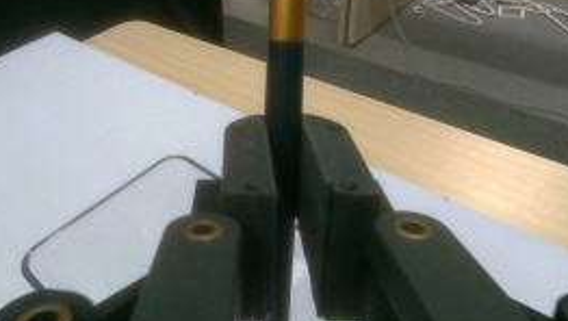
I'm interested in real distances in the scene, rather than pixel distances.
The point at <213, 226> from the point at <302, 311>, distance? Close to 191 mm.
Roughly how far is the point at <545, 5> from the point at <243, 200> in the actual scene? It's about 2410 mm.
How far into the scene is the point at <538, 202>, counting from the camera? Somewhere near 323 mm.
